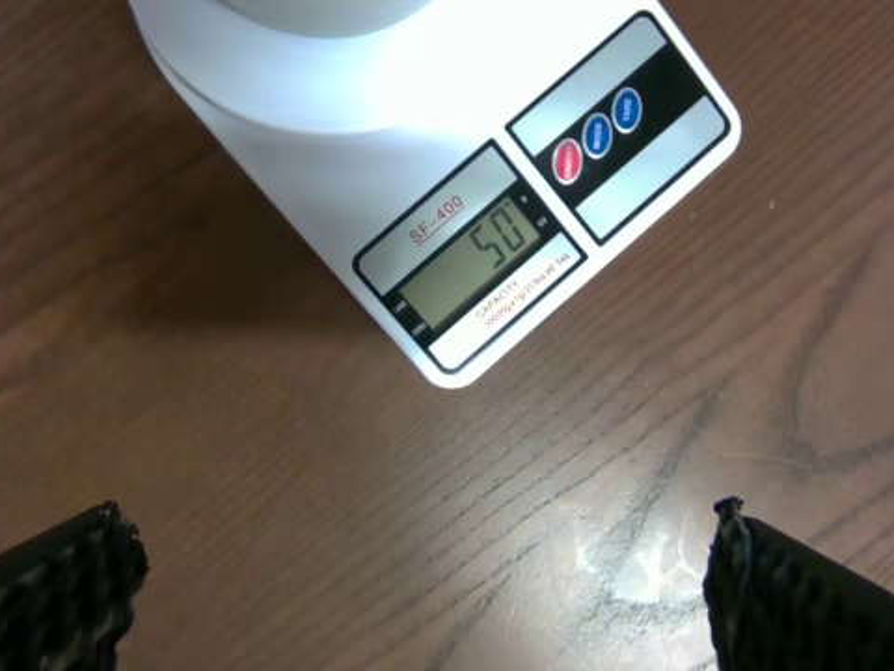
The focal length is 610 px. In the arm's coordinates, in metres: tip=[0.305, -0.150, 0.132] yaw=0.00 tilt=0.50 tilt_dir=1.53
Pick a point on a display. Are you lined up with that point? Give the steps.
Display: pixel (485, 252)
Where the gripper would land: (419, 438)
Error right in the picture ≈ 0.023 m
Error up in the picture ≈ 0.069 m
Picture right, in the arm's axes = (cos(yaw), sin(yaw)) = (cos(0.00), sin(0.00)) = (1.000, 0.000)
Picture up, in the arm's axes = (-sin(yaw), cos(yaw)) = (0.000, 1.000)
Move = error right * picture right + error up * picture up = 0.023 * (1.000, 0.000) + 0.069 * (0.000, 1.000) = (0.023, 0.069) m
Goal = tip + move = (0.305, -0.150) + (0.023, 0.069) = (0.328, -0.081) m
Length of the move = sqrt(0.023^2 + 0.069^2) = 0.073 m
Lined up (within 0.02 m)? 0.073 >= 0.02, so no
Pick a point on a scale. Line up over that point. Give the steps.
Scale: pixel (472, 138)
Where the gripper would land: (419, 438)
Error right in the picture ≈ 0.017 m
Error up in the picture ≈ 0.109 m
Picture right, in the arm's axes = (cos(yaw), sin(yaw)) = (cos(0.00), sin(0.00)) = (1.000, 0.000)
Picture up, in the arm's axes = (-sin(yaw), cos(yaw)) = (0.000, 1.000)
Move = error right * picture right + error up * picture up = 0.017 * (1.000, 0.000) + 0.109 * (0.000, 1.000) = (0.017, 0.109) m
Goal = tip + move = (0.305, -0.150) + (0.017, 0.109) = (0.322, -0.041) m
Length of the move = sqrt(0.017^2 + 0.109^2) = 0.110 m
Already lined up (within 0.02 m)? 0.110 >= 0.02, so no
